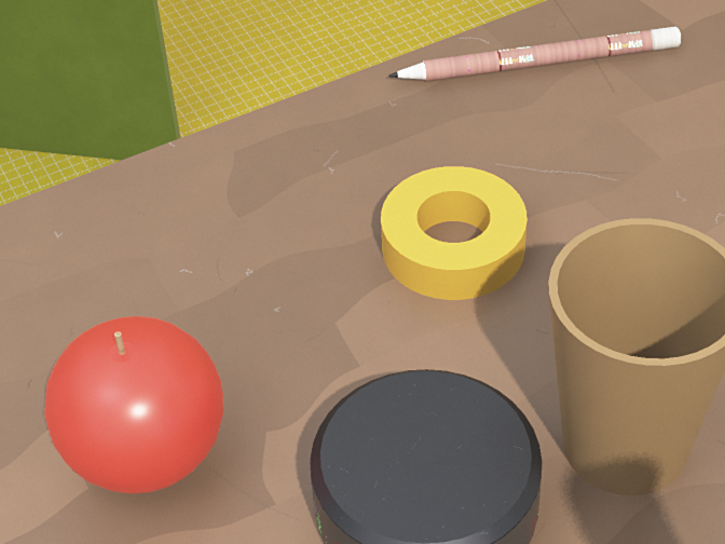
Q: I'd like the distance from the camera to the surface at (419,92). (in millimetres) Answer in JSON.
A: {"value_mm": 740}
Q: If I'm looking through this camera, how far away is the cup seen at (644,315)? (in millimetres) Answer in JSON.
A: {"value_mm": 575}
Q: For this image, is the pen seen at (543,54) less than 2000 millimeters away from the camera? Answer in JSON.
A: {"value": true}
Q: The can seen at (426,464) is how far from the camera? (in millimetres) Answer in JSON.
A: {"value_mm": 547}
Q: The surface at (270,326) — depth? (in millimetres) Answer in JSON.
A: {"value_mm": 641}
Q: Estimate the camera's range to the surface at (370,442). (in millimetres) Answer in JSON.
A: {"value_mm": 555}
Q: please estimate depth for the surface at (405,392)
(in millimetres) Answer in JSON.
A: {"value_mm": 570}
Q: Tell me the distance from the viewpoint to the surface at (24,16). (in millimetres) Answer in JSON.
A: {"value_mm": 1842}
